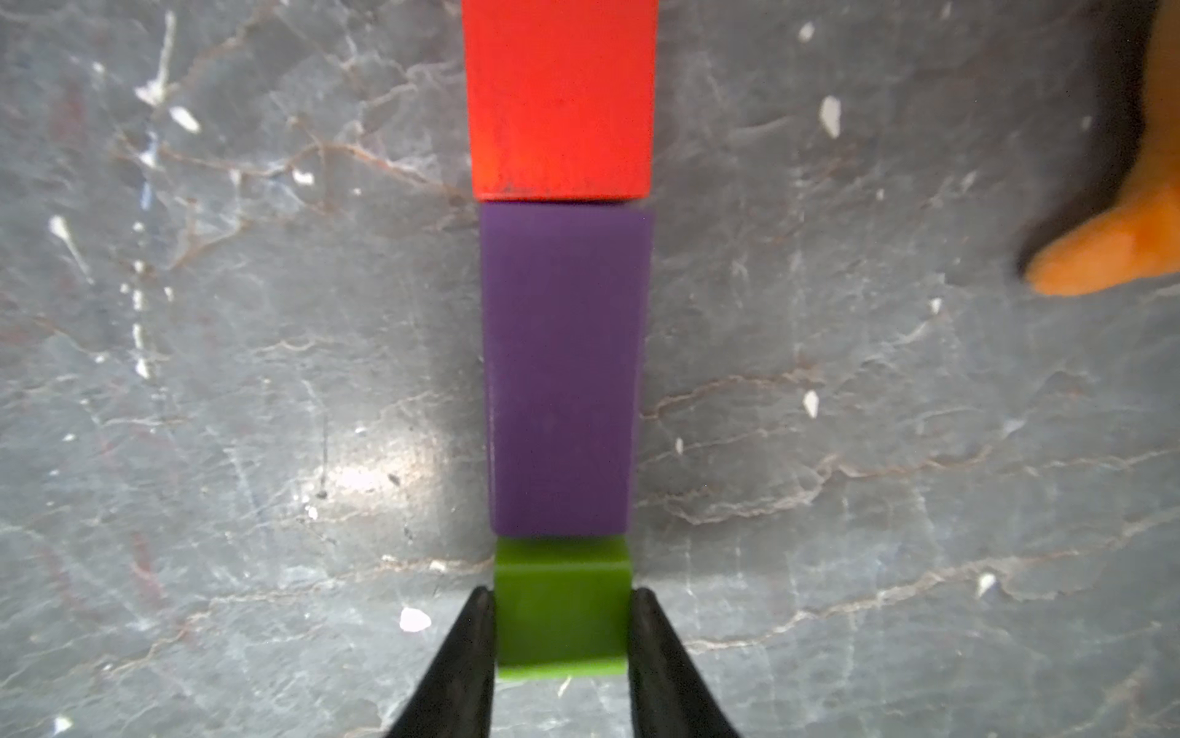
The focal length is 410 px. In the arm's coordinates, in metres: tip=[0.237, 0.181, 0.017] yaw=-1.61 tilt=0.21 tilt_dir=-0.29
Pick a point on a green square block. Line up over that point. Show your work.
Green square block: at (560, 607)
Spot straight below the gripper: (574, 605)
Error right in the picture: about -0.003 m
Error up in the picture: about 0.007 m
Picture right, in the arm's axes = (cos(yaw), sin(yaw)) = (cos(-1.61), sin(-1.61)) = (-0.039, -0.999)
Picture up, in the arm's axes = (-sin(yaw), cos(yaw)) = (0.999, -0.039)
Move = error right * picture right + error up * picture up = -0.003 * (-0.039, -0.999) + 0.007 * (0.999, -0.039) = (0.007, 0.003) m
New position = tip + move = (0.237, 0.181) + (0.007, 0.003) = (0.244, 0.184) m
Distance to move = sqrt(0.007^2 + 0.003^2) = 0.008 m
Lined up before the move (within 0.02 m)? 0.008 < 0.02, so yes
